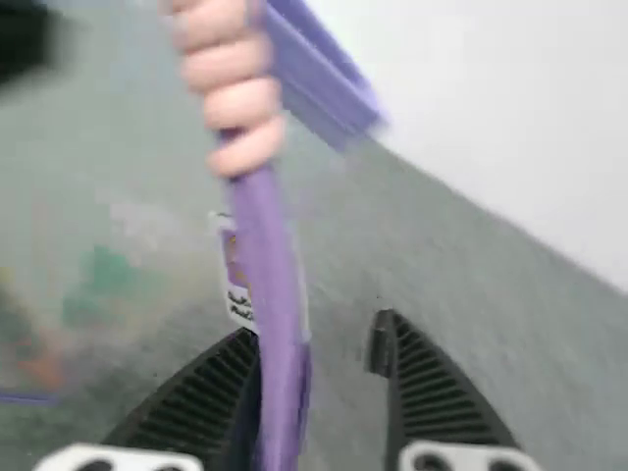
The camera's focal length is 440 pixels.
Operator: Of the pouch @ (89, 285) and the surface at (85, 181), is the latter farther from the camera?
(a) Yes
(b) No
Robot: a
Operator: Of the surface at (358, 227) and the surface at (183, 410), is the latter farther from the camera?
(a) Yes
(b) No
Robot: b
Operator: Of the surface at (208, 204) and the surface at (380, 73), is the latter farther from the camera?
(a) No
(b) Yes
Robot: b
